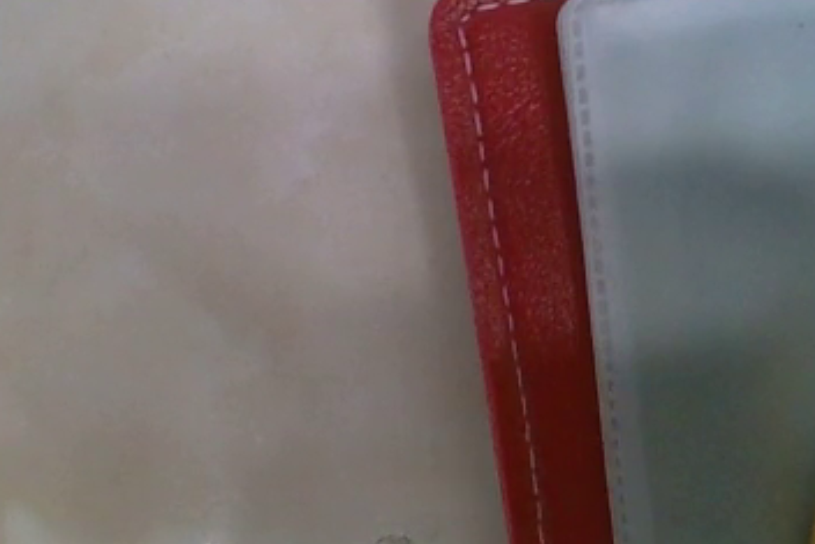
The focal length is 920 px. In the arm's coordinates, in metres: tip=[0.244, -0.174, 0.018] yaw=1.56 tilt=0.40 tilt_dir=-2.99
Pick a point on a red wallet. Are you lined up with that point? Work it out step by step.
Red wallet: at (494, 28)
Where the gripper would land: (371, 472)
Gap right in the image ~ 0.012 m
Gap up in the image ~ 0.050 m
Image right, in the arm's axes = (cos(yaw), sin(yaw)) = (cos(1.56), sin(1.56)) = (0.011, 1.000)
Image up, in the arm's axes = (-sin(yaw), cos(yaw)) = (-1.000, 0.011)
Move = gap right * image right + gap up * image up = 0.012 * (0.011, 1.000) + 0.050 * (-1.000, 0.011) = (-0.050, 0.013) m
Target = tip + move = (0.244, -0.174) + (-0.050, 0.013) = (0.194, -0.161) m
Distance to move = sqrt((-0.050)**2 + 0.013**2) = 0.052 m
Lined up (within 0.02 m)? 0.052 >= 0.02, so no
